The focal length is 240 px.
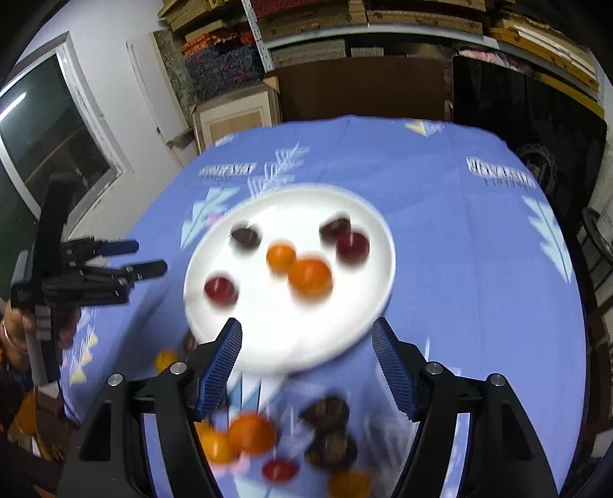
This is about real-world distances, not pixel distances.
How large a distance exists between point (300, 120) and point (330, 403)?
4.093 feet

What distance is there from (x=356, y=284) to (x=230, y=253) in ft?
0.590

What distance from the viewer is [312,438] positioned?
0.172 m

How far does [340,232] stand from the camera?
0.874 ft

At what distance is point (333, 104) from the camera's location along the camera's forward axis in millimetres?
964

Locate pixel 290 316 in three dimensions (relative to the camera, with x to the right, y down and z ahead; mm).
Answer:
(-19, 59, 248)

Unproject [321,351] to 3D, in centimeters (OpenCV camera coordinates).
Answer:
(1.1, 7.8, 19.4)

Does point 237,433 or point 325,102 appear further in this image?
point 325,102

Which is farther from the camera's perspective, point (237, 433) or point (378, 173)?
point (378, 173)

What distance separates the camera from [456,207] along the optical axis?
0.952 ft

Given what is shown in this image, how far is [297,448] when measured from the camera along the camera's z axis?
167 millimetres

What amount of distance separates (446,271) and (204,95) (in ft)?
5.553

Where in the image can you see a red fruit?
(280, 469)

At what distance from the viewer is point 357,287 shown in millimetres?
251

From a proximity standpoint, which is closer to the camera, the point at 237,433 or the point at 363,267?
the point at 237,433

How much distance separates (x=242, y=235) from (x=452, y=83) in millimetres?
1028

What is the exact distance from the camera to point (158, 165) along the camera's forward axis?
1160 millimetres

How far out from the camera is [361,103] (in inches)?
36.14
